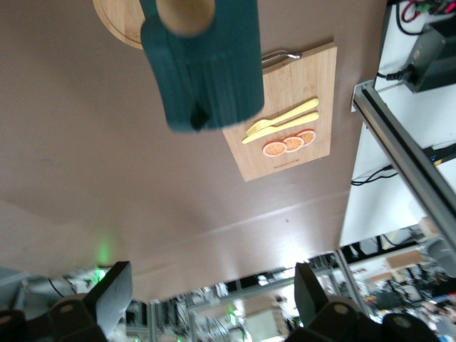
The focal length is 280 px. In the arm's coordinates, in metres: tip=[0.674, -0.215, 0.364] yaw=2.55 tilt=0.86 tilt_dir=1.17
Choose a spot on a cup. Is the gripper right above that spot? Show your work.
Cup: at (206, 68)
Spot straight below the gripper: (162, 11)
Error right in the picture ≈ 0.020 m
Error up in the picture ≈ 0.080 m (as if seen from straight overhead; perspective puts the point's pixel below the landing spot)
Picture right, in the arm's axes = (cos(yaw), sin(yaw)) = (cos(2.55), sin(2.55)) = (-0.830, 0.558)
Picture up, in the arm's axes = (-sin(yaw), cos(yaw)) = (-0.558, -0.830)
Move = error right × picture right + error up × picture up = 0.020 × (-0.830, 0.558) + 0.080 × (-0.558, -0.830) = (-0.061, -0.055) m
Goal = tip + move = (0.674, -0.215) + (-0.061, -0.055) = (0.613, -0.270) m
Length of the move = √((-0.061)² + (-0.055)²) = 0.082 m
Lined up (within 0.02 m)? 0.082 ≥ 0.02, so no
